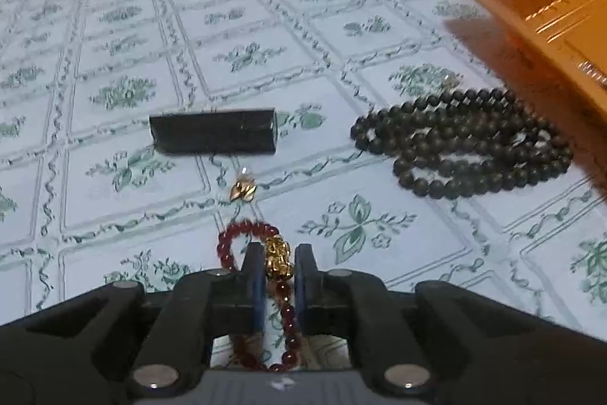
the black bar at pixel x=213, y=132 width estimate (cm): 2.5
depth order the orange tray at pixel x=599, y=14 vs the small gold pendant at pixel x=243, y=187 - farther: orange tray
the black bar at pixel x=213, y=132 size along longest axis (cm): 7.3
sensor-to-black bar at pixel x=213, y=132 distance (cm): 23.7
the floral cloth at pixel x=6, y=106 range from camera (cm): 30.6
3D distance between the small gold pendant at pixel x=243, y=187 and the black bar at pixel x=213, y=132 (cm): 3.9
